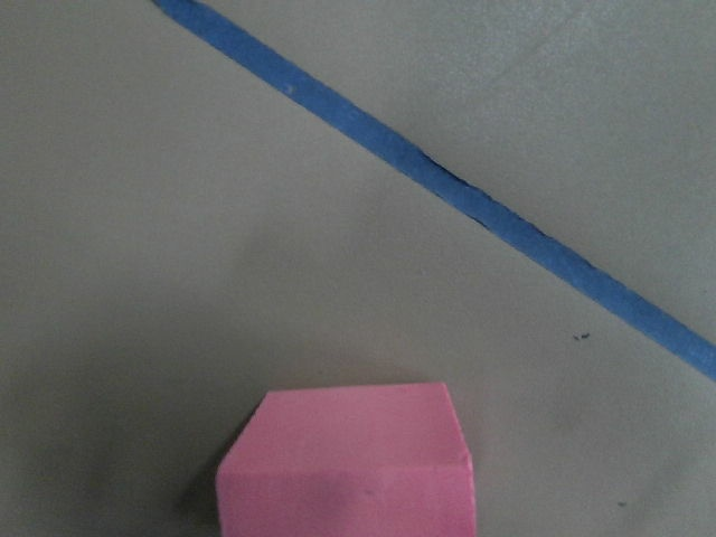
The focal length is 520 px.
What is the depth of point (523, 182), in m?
0.174
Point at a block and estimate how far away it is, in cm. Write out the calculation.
Position in the image: (354, 461)
Edges: (224, 459), (470, 459)
Size in pixels = 470 - 224 = 246 px
True size ~ 6.2 cm
Depth = focal length * true size / size in pixels = 520 * 6.2 / 246 = 13.1 cm
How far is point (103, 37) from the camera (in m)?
0.170
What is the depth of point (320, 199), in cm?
17.5
